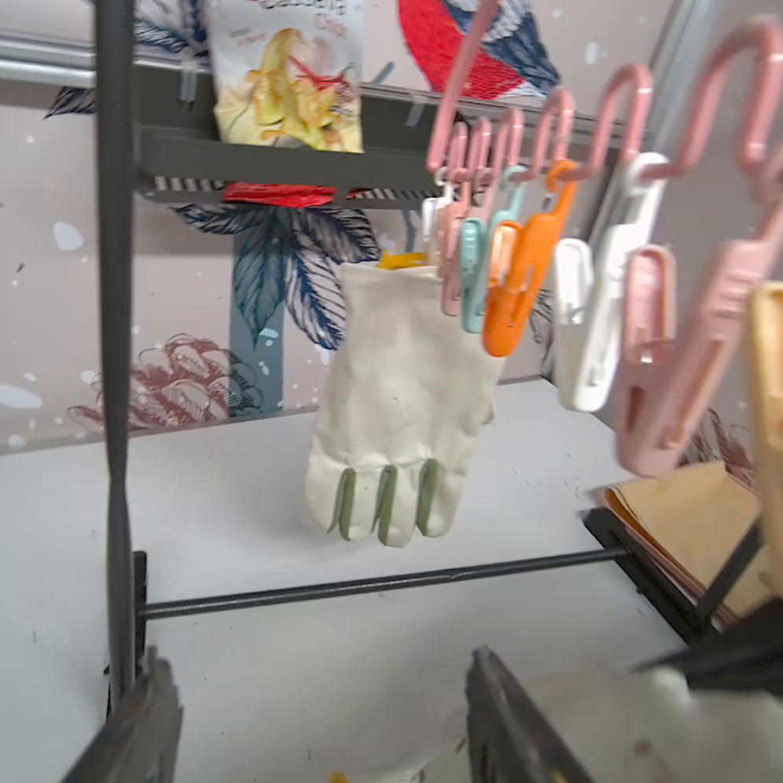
In the gripper frame, the vertical correction needed to align with the post at x=113, y=306 is 0.004 m up.
Horizontally, the post at x=113, y=306 is offset from the gripper to the left.
Along the gripper's pointing direction, the post at x=113, y=306 lies ahead of the fingertips by 0.169 m.
